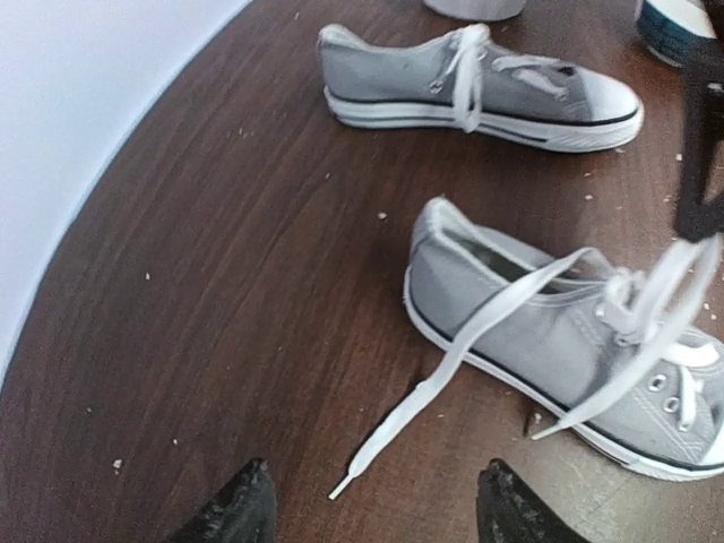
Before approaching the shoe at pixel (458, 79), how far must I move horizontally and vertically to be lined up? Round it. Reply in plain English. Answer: Relative to where the gripper currently aims, the shoe at pixel (458, 79) lies 0.05 m right and 0.12 m up.
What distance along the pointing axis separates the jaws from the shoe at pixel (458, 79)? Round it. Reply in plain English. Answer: The gripper's remaining advance to be level with the shoe at pixel (458, 79) is 0.19 m.
